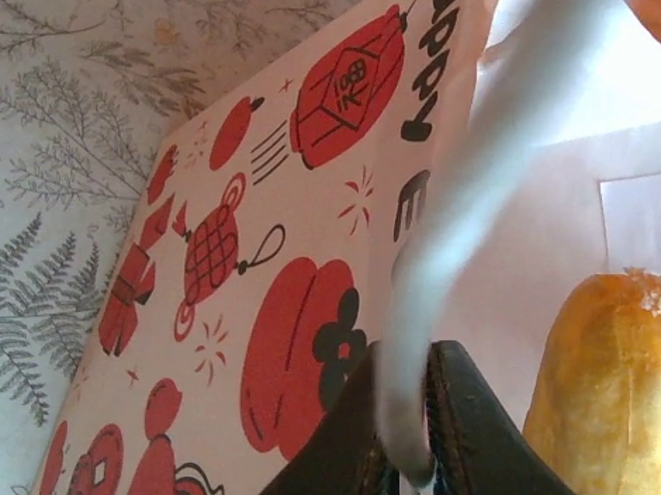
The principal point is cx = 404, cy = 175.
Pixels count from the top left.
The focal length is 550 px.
Give me the signed offset of the round bun from the camera along each of the axes x right, y down, z forward, in cm.
=> (4.5, 3.8, 10.0)
Along the camera axes (x right, y down, z forward), how far is the red lantern drawing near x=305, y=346 from the camera in each direction? Give signed values in cm.
=> (-2.7, 4.7, 14.9)
